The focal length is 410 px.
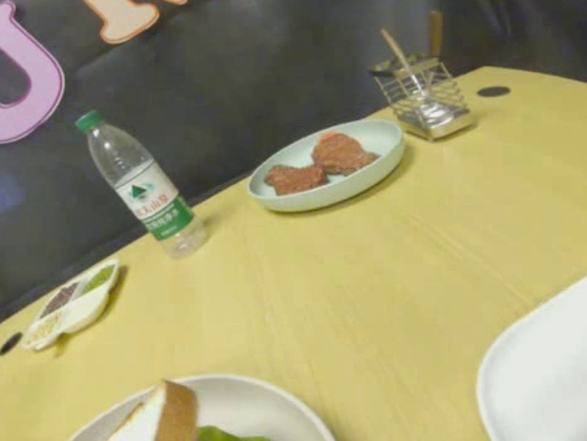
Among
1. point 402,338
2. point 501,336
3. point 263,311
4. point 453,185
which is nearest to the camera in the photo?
point 501,336

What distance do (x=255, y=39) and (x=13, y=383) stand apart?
0.797 m

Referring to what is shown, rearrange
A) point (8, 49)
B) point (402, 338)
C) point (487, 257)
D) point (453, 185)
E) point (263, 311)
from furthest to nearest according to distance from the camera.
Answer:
point (8, 49) > point (453, 185) > point (263, 311) > point (487, 257) > point (402, 338)

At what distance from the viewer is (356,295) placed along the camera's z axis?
0.312 m

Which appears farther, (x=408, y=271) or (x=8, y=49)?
(x=8, y=49)

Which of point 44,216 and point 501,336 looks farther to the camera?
point 44,216

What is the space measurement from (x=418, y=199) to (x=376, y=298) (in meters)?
0.153

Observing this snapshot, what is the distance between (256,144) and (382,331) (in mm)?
627

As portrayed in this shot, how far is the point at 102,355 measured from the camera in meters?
0.366

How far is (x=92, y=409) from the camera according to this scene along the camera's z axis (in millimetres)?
291

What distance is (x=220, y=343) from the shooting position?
318 millimetres

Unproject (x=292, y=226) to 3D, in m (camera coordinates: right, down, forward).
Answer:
(-0.001, 0.008, 0.458)

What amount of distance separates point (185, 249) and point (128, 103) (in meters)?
0.438

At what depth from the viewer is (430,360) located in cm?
22.9

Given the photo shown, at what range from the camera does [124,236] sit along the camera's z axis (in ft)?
2.766

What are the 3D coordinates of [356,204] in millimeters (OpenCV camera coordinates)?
(69, -22, 439)

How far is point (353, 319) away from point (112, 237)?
0.707 metres

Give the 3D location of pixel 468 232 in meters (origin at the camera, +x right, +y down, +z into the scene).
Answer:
(0.152, 0.003, 0.329)

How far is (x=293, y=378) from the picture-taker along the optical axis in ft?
0.837

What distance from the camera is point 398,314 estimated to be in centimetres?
27.6

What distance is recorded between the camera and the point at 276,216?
501 mm

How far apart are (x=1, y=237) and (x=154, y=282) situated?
1.903ft

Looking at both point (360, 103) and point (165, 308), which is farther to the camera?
point (360, 103)
